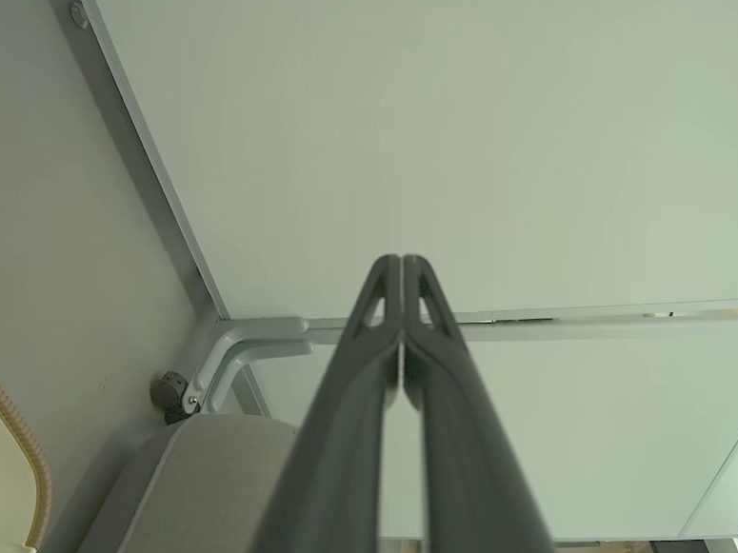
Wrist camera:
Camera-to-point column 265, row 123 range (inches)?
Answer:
26.9 in.
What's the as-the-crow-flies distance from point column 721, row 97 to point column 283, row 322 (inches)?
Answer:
31.9 in.
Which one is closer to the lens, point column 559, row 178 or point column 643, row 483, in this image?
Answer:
Point column 559, row 178.
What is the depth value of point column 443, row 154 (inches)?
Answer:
27.3 in.
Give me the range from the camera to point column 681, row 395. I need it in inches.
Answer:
39.6 in.
